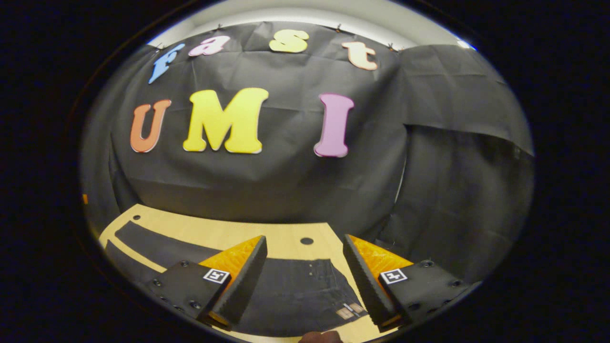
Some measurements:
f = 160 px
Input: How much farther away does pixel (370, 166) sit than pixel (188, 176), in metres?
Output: 0.152 m
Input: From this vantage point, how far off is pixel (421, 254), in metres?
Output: 0.509 m
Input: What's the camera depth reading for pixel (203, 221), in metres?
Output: 0.548 m
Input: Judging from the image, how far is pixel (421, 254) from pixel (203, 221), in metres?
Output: 1.083 m
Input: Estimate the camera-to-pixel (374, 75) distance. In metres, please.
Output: 0.567 m
